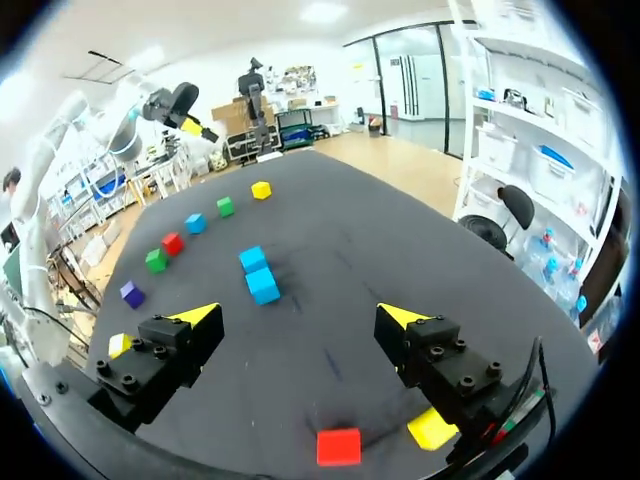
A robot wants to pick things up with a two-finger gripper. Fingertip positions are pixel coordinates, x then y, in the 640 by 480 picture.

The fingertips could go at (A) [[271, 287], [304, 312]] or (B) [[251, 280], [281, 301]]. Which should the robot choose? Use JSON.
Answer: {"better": "B", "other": "finger_hits_object"}

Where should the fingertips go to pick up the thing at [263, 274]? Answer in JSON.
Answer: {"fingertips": [[245, 298], [284, 283]]}

